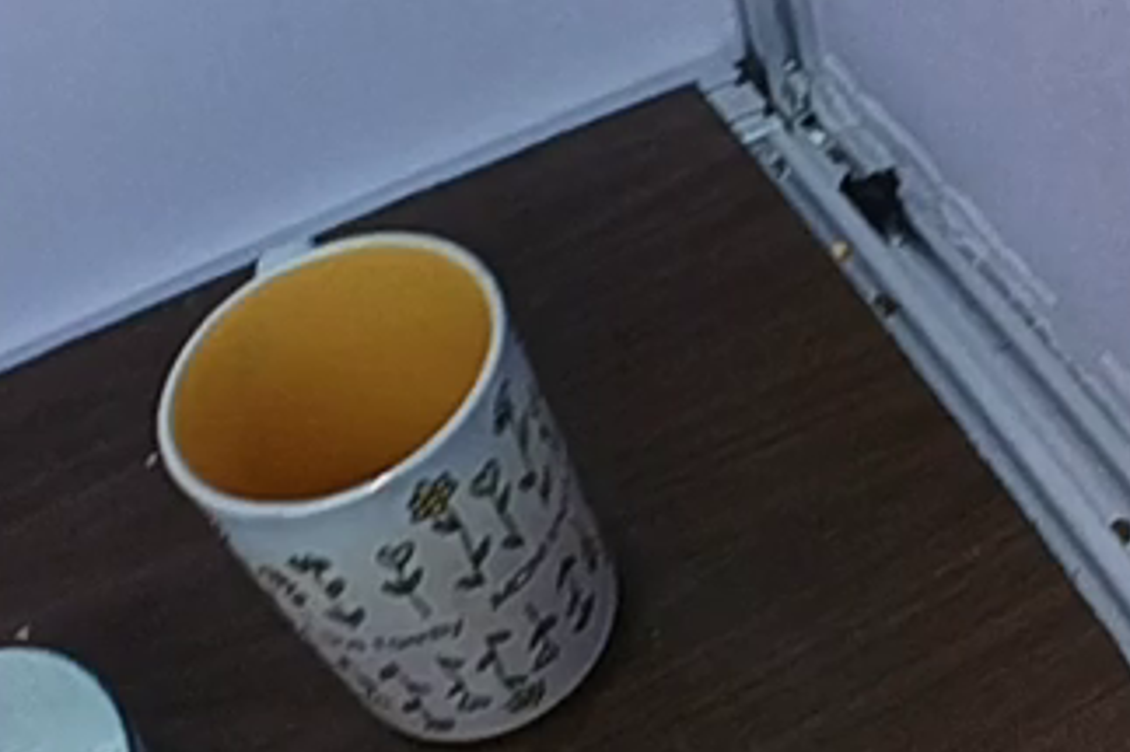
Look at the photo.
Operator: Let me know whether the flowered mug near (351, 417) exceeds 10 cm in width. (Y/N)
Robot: N
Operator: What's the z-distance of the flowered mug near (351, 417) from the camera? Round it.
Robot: About 32 cm
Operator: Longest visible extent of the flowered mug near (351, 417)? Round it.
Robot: About 14 cm
